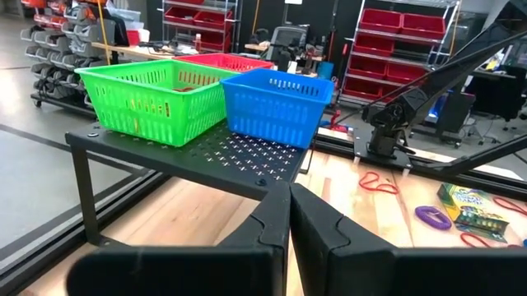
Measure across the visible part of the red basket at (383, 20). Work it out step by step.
Actual size: about 56.4 cm
Edge pixels: (361, 18), (401, 23)
Size in pixels = sqrt((401 - 361)^2 + (23 - 18)^2) = 40 px
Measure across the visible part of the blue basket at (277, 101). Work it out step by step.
Actual size: about 9.7 cm
Edge pixels: (226, 96), (321, 115)
Size in pixels = sqrt((321 - 226)^2 + (115 - 96)^2) = 97 px
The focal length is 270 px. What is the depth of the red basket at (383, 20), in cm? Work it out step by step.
Depth = focal length * actual size / size in pixels = 270 * 56.4 / 40 = 380.7 cm
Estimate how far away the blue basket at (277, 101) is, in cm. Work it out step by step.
Depth = focal length * actual size / size in pixels = 270 * 9.7 / 97 = 27.0 cm
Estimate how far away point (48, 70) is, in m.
2.591
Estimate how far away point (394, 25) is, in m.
3.806
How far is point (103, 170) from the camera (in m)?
1.894
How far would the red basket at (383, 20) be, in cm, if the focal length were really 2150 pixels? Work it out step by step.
Depth = focal length * actual size / size in pixels = 2150 * 56.4 / 40 = 3031.5 cm
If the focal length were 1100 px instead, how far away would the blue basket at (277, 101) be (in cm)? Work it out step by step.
Depth = focal length * actual size / size in pixels = 1100 * 9.7 / 97 = 110.0 cm
